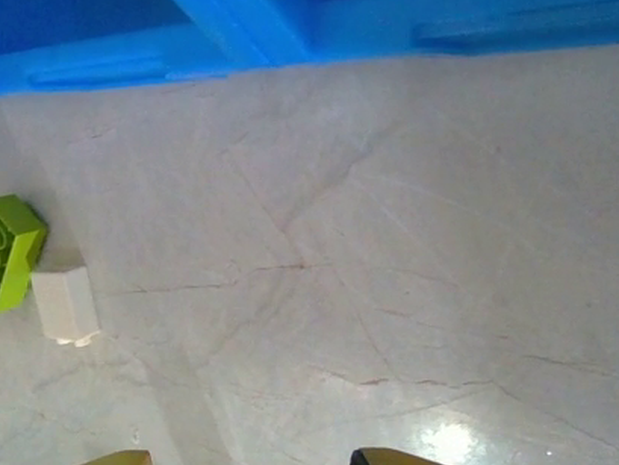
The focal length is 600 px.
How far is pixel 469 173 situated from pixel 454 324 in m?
0.054

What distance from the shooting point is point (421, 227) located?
214 millimetres

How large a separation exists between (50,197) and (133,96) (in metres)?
0.088

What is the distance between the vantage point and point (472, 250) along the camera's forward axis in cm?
20.7

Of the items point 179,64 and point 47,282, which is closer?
point 179,64

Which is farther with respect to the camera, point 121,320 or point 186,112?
point 121,320

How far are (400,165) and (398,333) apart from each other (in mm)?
63

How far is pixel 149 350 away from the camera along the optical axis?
0.986 feet

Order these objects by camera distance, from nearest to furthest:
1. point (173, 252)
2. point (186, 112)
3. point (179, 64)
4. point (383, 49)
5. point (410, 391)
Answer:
point (383, 49) < point (179, 64) < point (410, 391) < point (186, 112) < point (173, 252)

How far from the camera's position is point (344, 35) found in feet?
0.503

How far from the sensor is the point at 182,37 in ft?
0.590

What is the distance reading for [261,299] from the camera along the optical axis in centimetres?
25.7

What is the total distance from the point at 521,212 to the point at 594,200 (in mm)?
20

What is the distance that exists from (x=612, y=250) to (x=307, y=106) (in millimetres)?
112

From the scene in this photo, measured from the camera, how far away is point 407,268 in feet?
0.723

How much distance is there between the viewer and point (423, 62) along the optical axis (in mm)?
202

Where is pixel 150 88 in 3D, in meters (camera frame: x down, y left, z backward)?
(-0.065, 0.072, -0.263)

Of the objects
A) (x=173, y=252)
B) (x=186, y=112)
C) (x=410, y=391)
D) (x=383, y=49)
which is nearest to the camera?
(x=383, y=49)

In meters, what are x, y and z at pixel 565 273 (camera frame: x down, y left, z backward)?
(0.013, -0.079, -0.194)

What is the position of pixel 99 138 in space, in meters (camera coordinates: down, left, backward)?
(-0.047, 0.104, -0.286)

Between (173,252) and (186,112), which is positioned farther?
(173,252)

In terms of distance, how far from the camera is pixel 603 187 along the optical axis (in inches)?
7.27

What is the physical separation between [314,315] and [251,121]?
0.082 metres
